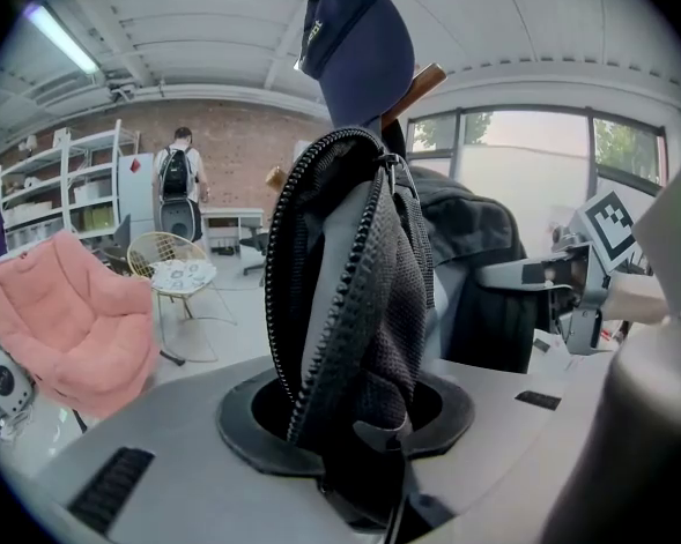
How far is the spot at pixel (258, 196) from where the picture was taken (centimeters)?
Somewhere near 269.2cm.

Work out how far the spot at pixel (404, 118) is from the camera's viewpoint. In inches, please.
I'd estimate 87.6in.

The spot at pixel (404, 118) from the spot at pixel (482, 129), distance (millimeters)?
1300mm or so.

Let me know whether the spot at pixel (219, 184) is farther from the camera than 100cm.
Yes.

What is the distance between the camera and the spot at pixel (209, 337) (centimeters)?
Roughly 107.5cm.

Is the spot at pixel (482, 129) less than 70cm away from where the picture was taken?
No.

